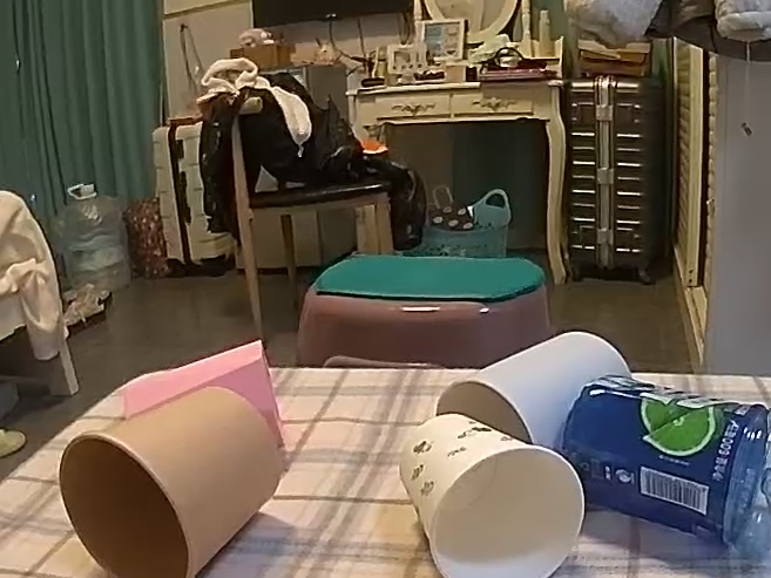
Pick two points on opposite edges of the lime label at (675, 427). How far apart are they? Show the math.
True size ≈ 3.8 cm
Edges: (642, 424), (720, 432)
Size in the image = √((720 - 642)² + (432 - 424)²) = 78 px
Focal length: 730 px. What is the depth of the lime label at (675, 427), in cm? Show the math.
Distance from the camera = focal length · true size / size in the image = 730 · 3.8 / 78 = 35.6 cm
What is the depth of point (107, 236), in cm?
267.7
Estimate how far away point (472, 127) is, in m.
2.532
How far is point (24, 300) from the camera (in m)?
1.557
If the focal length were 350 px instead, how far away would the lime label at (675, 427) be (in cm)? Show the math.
Distance from the camera = focal length · true size / size in the image = 350 · 3.8 / 78 = 17.1 cm
